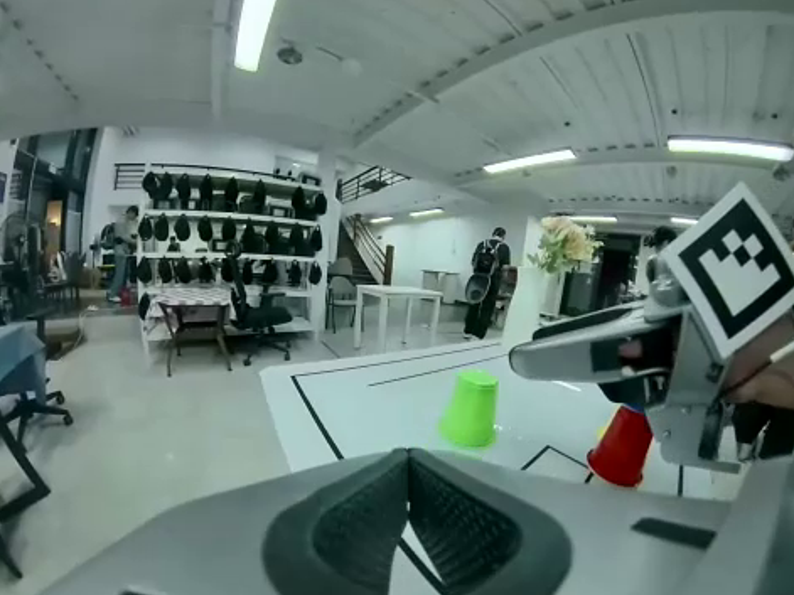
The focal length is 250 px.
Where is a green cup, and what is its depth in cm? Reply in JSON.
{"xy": [471, 408], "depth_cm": 27.1}
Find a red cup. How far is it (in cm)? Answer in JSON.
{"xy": [622, 447], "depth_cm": 20.5}
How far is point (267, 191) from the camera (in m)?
2.50
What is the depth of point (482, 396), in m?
0.27
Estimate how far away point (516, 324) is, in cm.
65.2
